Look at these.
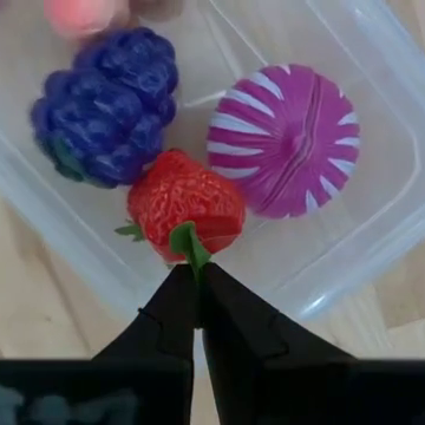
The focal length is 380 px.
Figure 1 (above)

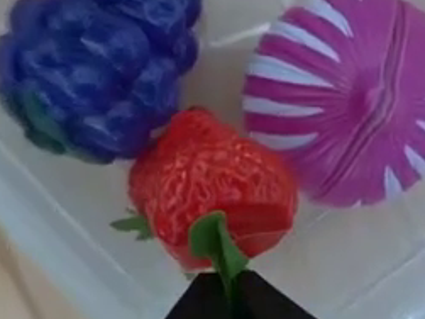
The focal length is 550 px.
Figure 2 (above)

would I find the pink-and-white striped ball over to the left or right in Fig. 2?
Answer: right
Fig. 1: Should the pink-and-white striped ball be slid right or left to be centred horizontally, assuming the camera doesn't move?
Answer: left
